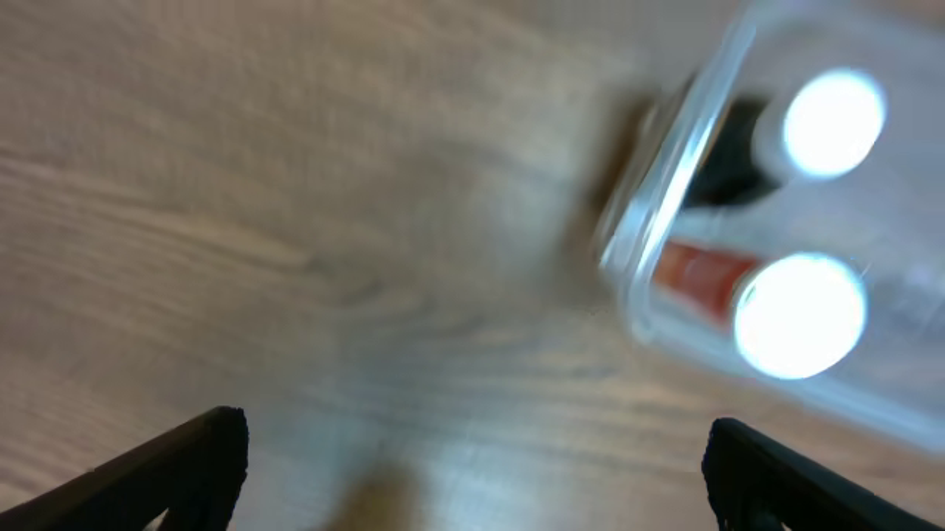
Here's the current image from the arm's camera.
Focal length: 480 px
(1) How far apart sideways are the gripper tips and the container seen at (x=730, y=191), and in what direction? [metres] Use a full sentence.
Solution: The TCP must translate sideways to align with the container seen at (x=730, y=191), by 0.104 metres to the right.
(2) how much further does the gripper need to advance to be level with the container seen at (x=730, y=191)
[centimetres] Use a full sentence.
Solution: The gripper's remaining advance to be level with the container seen at (x=730, y=191) is 11.7 centimetres.
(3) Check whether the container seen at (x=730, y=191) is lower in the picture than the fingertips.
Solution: No.
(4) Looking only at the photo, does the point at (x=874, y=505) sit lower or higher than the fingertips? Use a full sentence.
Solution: The point at (x=874, y=505) is lower in the photo.
